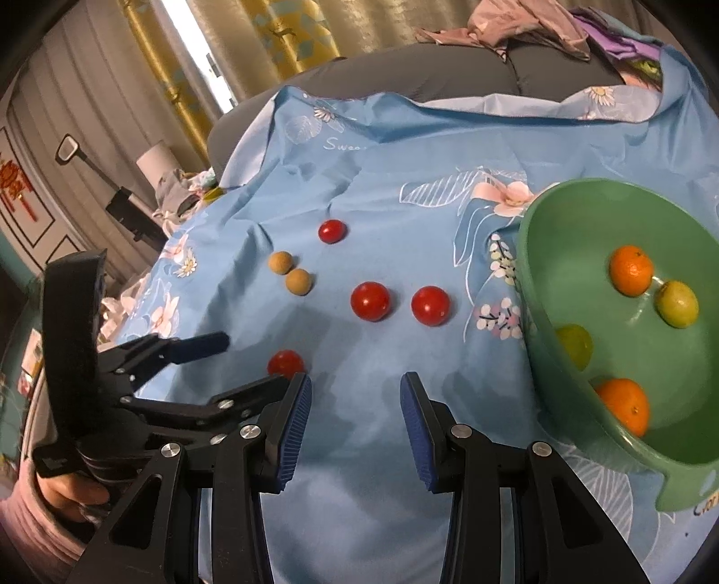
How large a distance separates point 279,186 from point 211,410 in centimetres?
45.3

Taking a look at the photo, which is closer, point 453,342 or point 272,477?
point 272,477

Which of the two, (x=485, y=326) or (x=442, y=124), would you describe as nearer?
(x=485, y=326)

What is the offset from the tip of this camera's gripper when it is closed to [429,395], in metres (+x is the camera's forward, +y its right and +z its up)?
(0.037, 0.045, -0.019)

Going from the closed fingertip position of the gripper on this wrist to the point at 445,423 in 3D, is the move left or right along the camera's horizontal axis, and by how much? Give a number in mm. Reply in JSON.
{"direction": "right", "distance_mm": 28}

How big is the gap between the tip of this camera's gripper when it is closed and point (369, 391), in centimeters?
5.9

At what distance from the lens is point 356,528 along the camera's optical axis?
0.116 meters

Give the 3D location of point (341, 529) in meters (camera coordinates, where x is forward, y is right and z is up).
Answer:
(0.118, -0.009, -0.123)

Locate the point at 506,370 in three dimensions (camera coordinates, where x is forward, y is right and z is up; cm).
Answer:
(13.2, 8.0, -3.4)

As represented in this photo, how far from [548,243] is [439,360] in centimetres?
11.2

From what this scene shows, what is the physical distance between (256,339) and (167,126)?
1.303 meters

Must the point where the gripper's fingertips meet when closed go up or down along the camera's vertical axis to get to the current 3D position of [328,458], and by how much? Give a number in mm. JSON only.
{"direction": "down", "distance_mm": 59}

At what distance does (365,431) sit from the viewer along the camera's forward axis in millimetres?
166

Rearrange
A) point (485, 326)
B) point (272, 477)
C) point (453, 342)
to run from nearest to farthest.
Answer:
point (272, 477)
point (485, 326)
point (453, 342)

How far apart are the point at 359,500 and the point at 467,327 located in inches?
5.27

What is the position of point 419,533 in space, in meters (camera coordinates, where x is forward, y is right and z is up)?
(0.106, 0.032, -0.117)

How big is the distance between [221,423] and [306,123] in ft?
1.892

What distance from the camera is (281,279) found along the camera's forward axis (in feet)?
0.971

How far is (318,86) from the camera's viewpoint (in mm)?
431

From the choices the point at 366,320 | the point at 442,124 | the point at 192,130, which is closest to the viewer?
the point at 366,320

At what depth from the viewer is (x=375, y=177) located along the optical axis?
362 millimetres

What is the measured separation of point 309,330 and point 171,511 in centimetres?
19.9

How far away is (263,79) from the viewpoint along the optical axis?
727mm

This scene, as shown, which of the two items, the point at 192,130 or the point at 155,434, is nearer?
the point at 155,434

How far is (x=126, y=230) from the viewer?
1325 mm

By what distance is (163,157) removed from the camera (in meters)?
0.812

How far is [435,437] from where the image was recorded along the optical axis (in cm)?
7.4
